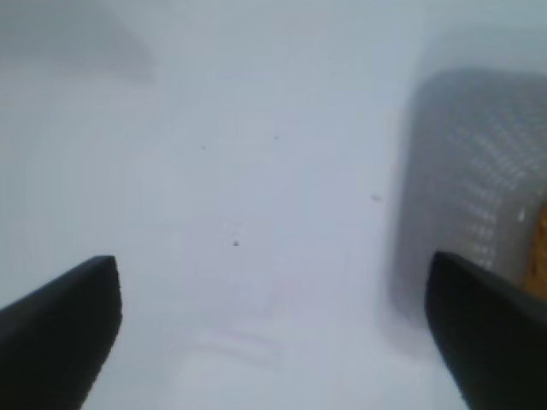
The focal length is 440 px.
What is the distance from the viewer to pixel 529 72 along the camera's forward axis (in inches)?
9.49

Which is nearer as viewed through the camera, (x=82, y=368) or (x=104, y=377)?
(x=82, y=368)

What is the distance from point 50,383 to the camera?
0.09 meters

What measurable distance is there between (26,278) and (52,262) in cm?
2.0

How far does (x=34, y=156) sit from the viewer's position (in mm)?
254

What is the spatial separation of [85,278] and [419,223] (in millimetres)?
205

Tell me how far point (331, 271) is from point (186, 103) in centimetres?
13.1

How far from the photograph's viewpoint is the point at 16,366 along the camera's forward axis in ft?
0.26

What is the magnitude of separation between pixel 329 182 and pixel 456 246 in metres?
0.09

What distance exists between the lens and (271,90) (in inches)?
9.59

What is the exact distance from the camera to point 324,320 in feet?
0.92

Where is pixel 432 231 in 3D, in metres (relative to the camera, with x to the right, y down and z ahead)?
(0.091, 0.022, 0.264)

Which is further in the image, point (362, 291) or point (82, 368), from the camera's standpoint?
point (362, 291)

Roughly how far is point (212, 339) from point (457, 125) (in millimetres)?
197

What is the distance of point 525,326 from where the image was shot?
0.08 m

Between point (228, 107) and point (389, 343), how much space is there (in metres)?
0.18

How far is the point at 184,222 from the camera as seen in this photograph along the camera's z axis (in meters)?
0.26

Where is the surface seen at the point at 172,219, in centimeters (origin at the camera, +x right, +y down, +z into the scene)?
(-6.3, 1.6, 26.3)

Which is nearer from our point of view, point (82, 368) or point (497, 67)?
point (82, 368)

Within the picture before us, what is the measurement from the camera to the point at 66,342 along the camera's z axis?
9.5 centimetres

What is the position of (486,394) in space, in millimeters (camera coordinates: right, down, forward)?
(45, 43, 97)
